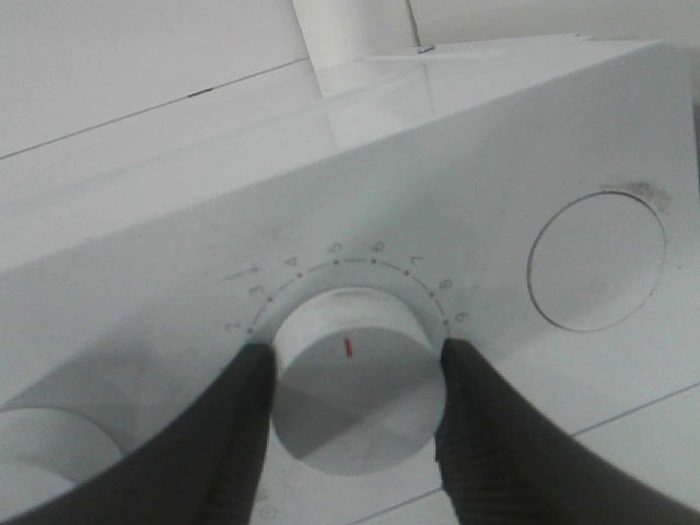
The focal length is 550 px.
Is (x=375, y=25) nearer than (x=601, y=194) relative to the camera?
No

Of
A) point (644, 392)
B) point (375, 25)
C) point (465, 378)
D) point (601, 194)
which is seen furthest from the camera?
point (375, 25)

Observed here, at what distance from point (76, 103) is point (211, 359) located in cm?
80.5

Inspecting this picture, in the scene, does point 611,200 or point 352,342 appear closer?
point 352,342

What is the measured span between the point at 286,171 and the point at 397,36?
0.328 m

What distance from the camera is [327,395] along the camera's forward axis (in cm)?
10.9

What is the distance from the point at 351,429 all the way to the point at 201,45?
835mm

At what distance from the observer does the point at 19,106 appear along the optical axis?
78.8cm

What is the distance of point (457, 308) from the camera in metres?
0.129

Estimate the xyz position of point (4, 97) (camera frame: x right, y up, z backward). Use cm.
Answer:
(-48.9, 20.4, -78.2)

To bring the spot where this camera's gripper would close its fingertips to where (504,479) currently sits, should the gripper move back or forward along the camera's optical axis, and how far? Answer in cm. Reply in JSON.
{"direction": "back", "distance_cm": 4.2}

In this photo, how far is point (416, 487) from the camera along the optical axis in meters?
0.144

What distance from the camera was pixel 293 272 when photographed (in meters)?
0.120

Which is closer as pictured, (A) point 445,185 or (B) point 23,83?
(A) point 445,185

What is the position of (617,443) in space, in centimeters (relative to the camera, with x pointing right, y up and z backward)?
(7.3, -5.5, -15.1)

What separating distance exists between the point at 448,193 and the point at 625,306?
0.057 meters

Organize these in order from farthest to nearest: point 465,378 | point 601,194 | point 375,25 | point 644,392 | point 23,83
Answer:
point 23,83, point 375,25, point 644,392, point 601,194, point 465,378

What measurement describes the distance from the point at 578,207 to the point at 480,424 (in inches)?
2.42

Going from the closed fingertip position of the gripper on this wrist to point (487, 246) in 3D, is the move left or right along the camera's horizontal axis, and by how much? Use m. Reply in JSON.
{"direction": "right", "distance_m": 0.031}

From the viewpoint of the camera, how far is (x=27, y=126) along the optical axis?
2.612 feet

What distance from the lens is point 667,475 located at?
0.158m

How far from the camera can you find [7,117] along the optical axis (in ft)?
2.589

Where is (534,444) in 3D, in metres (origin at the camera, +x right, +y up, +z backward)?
(0.027, -0.030, -0.080)

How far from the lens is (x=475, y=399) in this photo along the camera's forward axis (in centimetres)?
9.4

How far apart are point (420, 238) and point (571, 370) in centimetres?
5.6

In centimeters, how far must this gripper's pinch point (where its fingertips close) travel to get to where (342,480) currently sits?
3.5

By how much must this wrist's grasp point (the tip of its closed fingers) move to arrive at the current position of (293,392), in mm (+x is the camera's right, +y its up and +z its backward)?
(-11, 2, 13)
